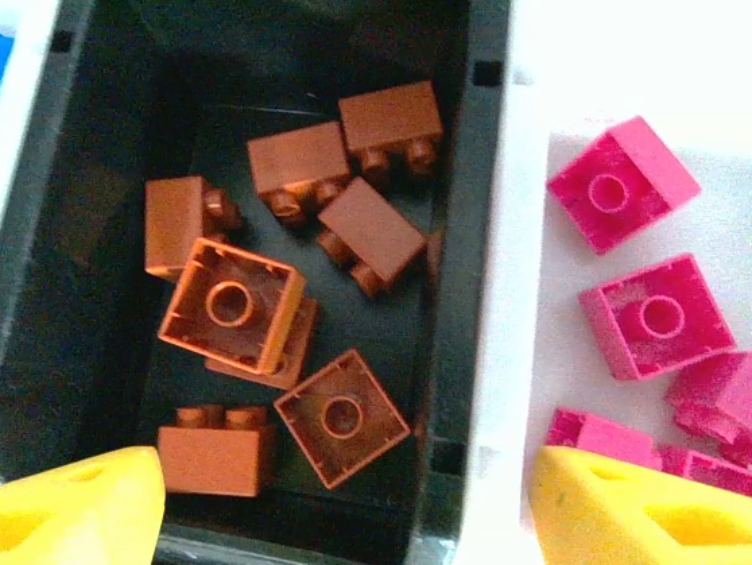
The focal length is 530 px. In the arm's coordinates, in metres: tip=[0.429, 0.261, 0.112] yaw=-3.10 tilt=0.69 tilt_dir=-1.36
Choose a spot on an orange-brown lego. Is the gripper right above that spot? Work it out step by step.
Orange-brown lego: pixel (345, 422)
Spot straight below the gripper: (376, 439)
Error right in the picture ~ -0.010 m
Error up in the picture ~ 0.005 m
Picture right, in the arm's axes = (cos(yaw), sin(yaw)) = (cos(-3.10), sin(-3.10)) = (-0.999, -0.042)
Picture up, in the arm's axes = (-sin(yaw), cos(yaw)) = (0.042, -0.999)
Move = error right * picture right + error up * picture up = -0.010 * (-0.999, -0.042) + 0.005 * (0.042, -0.999) = (0.010, -0.005) m
Goal = tip + move = (0.429, 0.261) + (0.010, -0.005) = (0.439, 0.256) m
Distance to move = sqrt(0.010**2 + (-0.005)**2) = 0.011 m
Lined up (within 0.02 m)? 0.011 < 0.02, so yes
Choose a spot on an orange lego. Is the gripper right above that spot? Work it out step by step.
Orange lego: pixel (216, 451)
Spot straight below the gripper: (376, 439)
Error right in the picture ~ -0.048 m
Error up in the picture ~ -0.003 m
Picture right, in the arm's axes = (cos(yaw), sin(yaw)) = (cos(-3.10), sin(-3.10)) = (-0.999, -0.042)
Picture up, in the arm's axes = (-sin(yaw), cos(yaw)) = (0.042, -0.999)
Move = error right * picture right + error up * picture up = -0.048 * (-0.999, -0.042) + (-0.003) * (0.042, -0.999) = (0.048, 0.005) m
Goal = tip + move = (0.429, 0.261) + (0.048, 0.005) = (0.477, 0.266) m
Distance to move = sqrt(0.048**2 + 0.005**2) = 0.048 m
Lined up (within 0.02 m)? 0.048 >= 0.02, so no
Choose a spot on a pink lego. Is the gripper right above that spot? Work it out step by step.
Pink lego: pixel (627, 181)
Spot straight below the gripper: (376, 439)
Error right in the picture ~ 0.081 m
Error up in the picture ~ 0.080 m
Picture right, in the arm's axes = (cos(yaw), sin(yaw)) = (cos(-3.10), sin(-3.10)) = (-0.999, -0.042)
Picture up, in the arm's axes = (-sin(yaw), cos(yaw)) = (0.042, -0.999)
Move = error right * picture right + error up * picture up = 0.081 * (-0.999, -0.042) + 0.080 * (0.042, -0.999) = (-0.078, -0.083) m
Goal = tip + move = (0.429, 0.261) + (-0.078, -0.083) = (0.351, 0.178) m
Distance to move = sqrt((-0.078)**2 + (-0.083)**2) = 0.114 m
Lined up (within 0.02 m)? 0.114 >= 0.02, so no
